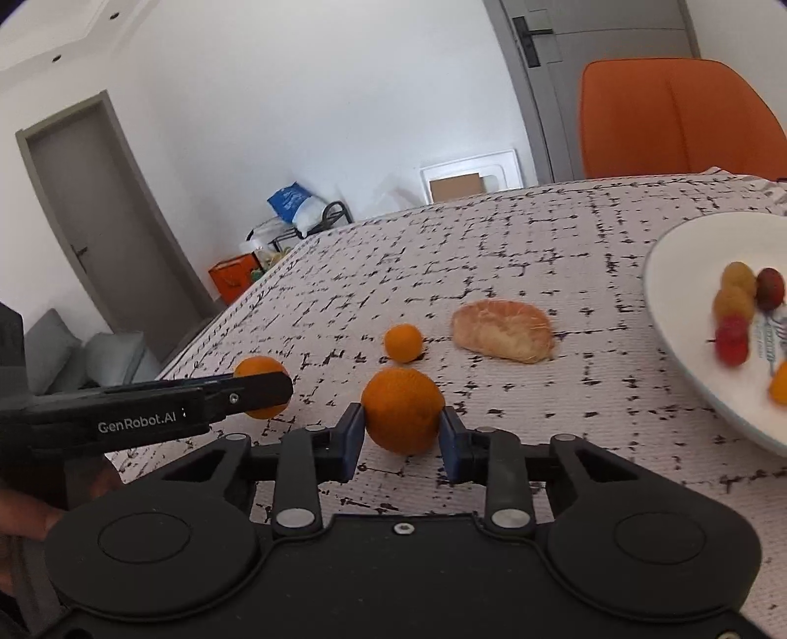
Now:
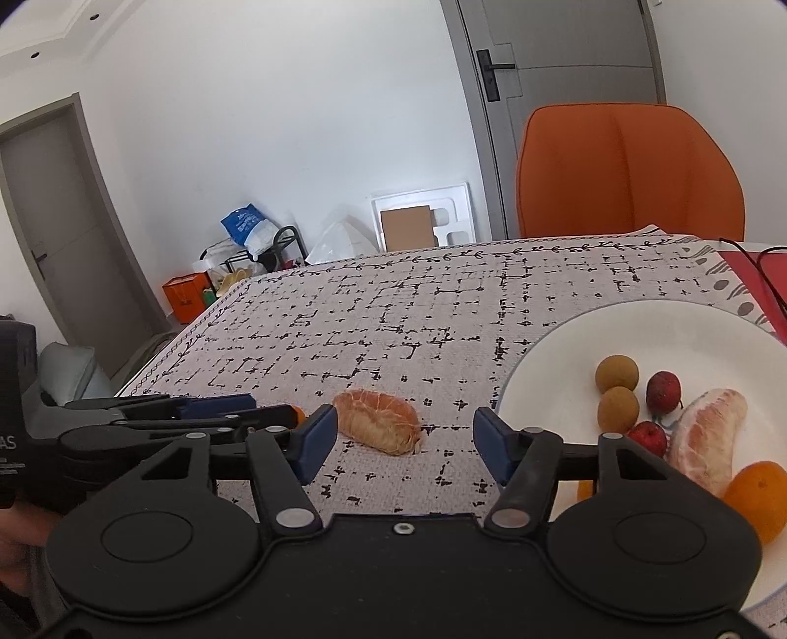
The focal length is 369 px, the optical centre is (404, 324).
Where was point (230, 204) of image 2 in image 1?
[275, 183]
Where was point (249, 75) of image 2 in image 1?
[284, 55]
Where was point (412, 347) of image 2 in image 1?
[521, 267]
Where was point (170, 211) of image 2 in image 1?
[213, 195]
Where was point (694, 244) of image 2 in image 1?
[757, 181]
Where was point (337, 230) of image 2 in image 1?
[387, 202]
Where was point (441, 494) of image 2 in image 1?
[593, 394]
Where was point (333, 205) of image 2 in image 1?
[381, 177]
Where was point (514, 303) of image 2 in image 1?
[611, 226]
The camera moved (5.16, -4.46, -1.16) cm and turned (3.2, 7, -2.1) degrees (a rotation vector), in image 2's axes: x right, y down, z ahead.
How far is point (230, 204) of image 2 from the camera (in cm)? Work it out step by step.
Match in image 1: (275, 183)
Lens distortion: too large to triangulate
Estimated depth ≈ 189.7 cm
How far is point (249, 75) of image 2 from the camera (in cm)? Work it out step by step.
Match in image 1: (284, 55)
Lens distortion: too large to triangulate
Estimated depth ≈ 142.7 cm
